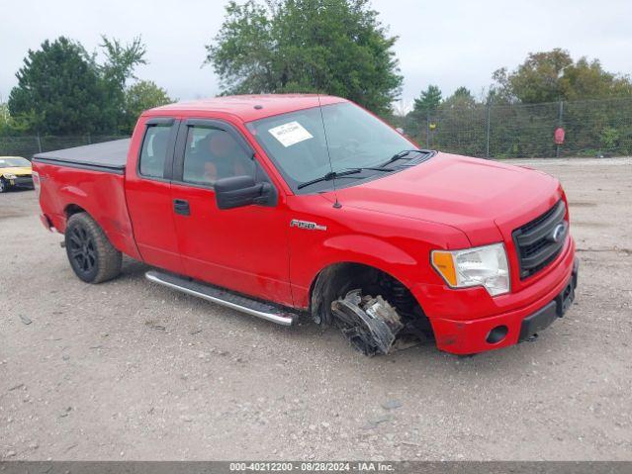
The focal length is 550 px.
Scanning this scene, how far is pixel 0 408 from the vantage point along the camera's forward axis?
3743 millimetres

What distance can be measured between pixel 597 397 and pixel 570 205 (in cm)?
631

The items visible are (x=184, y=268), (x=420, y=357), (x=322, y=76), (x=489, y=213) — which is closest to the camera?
(x=489, y=213)

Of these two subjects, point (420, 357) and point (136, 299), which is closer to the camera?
point (420, 357)

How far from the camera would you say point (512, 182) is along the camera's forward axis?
380cm

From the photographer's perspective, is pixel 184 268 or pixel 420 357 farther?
pixel 184 268

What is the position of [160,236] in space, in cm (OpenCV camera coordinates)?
(-140, -1, 500)

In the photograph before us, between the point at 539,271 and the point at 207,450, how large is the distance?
228cm

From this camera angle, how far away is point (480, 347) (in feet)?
11.0

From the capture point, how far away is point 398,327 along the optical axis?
12.2 feet

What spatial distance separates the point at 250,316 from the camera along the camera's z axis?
4930mm

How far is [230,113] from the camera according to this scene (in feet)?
14.4

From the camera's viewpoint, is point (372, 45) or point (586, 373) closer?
point (586, 373)

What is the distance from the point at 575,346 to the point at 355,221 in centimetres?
186

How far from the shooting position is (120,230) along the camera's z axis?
18.0ft

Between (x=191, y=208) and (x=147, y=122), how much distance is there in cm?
112

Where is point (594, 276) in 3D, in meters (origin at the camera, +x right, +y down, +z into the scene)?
(2.63, 0.37, 5.23)

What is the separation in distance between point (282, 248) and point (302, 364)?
0.86 meters

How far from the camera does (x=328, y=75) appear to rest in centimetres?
2628

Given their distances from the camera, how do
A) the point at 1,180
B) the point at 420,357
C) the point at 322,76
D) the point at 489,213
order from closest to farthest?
the point at 489,213, the point at 420,357, the point at 1,180, the point at 322,76

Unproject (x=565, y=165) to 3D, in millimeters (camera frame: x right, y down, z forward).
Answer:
(7460, -2131, 16614)

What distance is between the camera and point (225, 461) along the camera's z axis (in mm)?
3059

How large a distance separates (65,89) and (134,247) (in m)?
29.2
